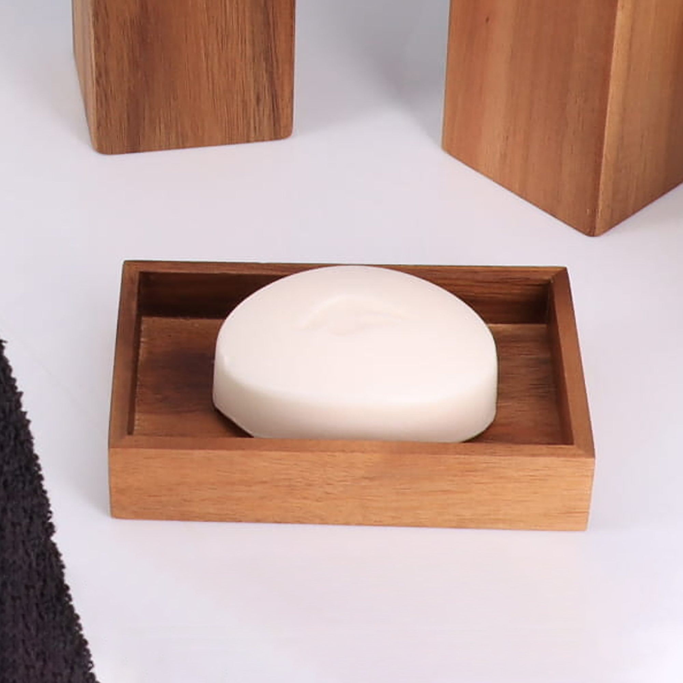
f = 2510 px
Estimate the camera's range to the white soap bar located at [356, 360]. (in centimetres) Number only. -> 72.3
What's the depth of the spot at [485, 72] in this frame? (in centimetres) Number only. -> 89.1
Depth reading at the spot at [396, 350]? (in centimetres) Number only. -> 72.7
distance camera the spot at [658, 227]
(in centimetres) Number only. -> 88.2
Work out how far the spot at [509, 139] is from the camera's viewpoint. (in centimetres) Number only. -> 89.3
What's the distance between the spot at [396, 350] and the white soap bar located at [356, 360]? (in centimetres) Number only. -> 1.2
